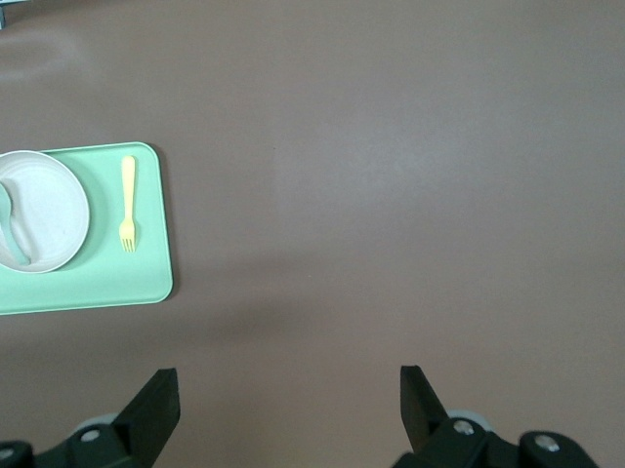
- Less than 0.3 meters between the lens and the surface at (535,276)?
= no
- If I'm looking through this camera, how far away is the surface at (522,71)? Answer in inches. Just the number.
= 23.0
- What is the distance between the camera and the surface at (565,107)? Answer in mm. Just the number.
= 586
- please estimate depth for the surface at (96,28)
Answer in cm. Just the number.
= 60.0
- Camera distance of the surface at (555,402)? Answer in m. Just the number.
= 0.624
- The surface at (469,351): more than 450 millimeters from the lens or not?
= yes
